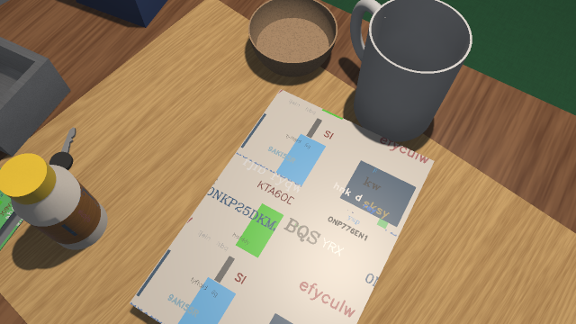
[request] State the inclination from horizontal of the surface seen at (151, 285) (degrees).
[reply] 0°
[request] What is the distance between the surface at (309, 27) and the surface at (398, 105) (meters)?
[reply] 0.148 m
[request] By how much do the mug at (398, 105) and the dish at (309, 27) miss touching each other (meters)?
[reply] 0.013 m
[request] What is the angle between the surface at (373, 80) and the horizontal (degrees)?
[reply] 89°
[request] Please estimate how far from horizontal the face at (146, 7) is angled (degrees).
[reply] 90°
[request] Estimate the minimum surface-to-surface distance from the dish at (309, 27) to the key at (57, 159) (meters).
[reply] 0.173 m
